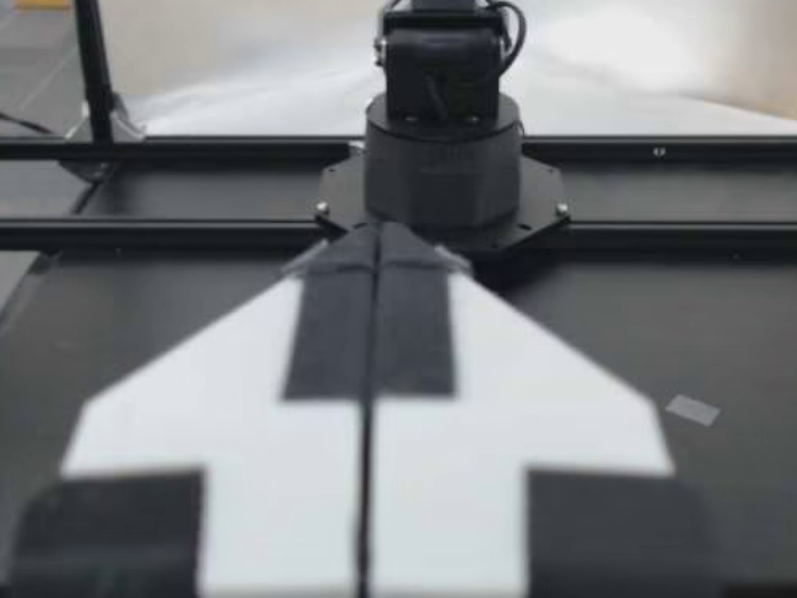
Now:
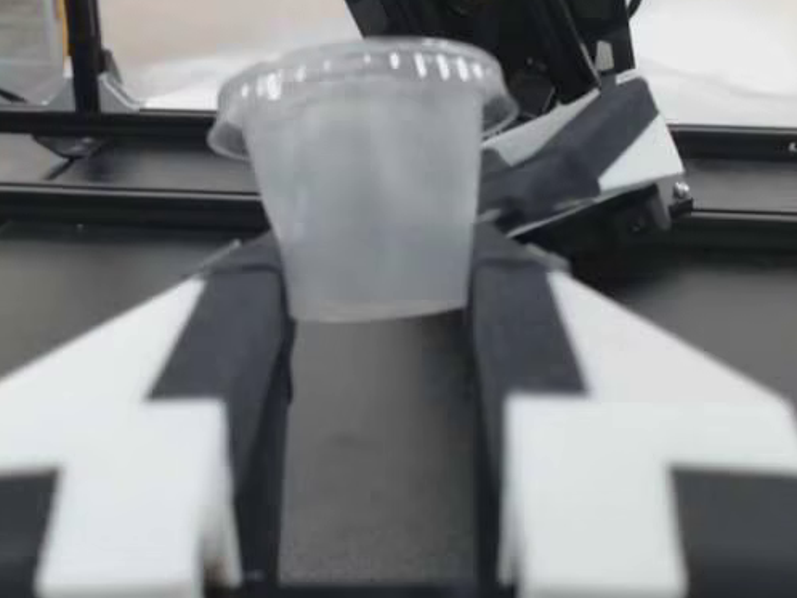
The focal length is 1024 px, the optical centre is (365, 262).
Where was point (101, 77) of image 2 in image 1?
[112, 115]
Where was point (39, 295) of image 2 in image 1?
[105, 316]
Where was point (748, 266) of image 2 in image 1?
[611, 262]
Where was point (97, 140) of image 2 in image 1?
[111, 164]
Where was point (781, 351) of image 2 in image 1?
[624, 332]
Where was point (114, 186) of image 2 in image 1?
[142, 219]
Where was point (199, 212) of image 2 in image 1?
[210, 237]
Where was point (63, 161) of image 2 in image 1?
[88, 185]
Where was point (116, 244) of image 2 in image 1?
[150, 267]
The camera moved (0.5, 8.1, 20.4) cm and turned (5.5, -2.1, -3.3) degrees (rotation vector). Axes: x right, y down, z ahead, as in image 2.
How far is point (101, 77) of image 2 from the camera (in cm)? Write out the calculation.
In image 1: (112, 115)
Lens distortion: small
Without the rotation = (112, 115) rotated by (-5.5, 2.1, 3.3) degrees = (160, 202)
Shift in y = 202 - 77 = 125 px
Pixels from centre = 202 - 262 = -60 px
Depth = (focal length · move down - pixels from centre · move ahead) / shift = (1024 · 8.1 - (-60) · 20.4) / 125 = (8294.4 - (-1224)) / 125 = 9518.4 / 125 = 76.1 cm
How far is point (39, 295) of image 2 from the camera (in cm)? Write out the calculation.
In image 1: (105, 316)
Lens distortion: small
Without the rotation = (105, 316) rotated by (-5.5, 2.1, 3.3) degrees = (137, 400)
Shift in y = 400 - 295 = 105 px
Pixels from centre = 400 - 262 = 138 px
Depth = (focal length · move down - pixels from centre · move ahead) / shift = (1024 · 8.1 - 138 · 20.4) / 105 = (8294.4 - 2815.2) / 105 = 5479.2 / 105 = 52.2 cm
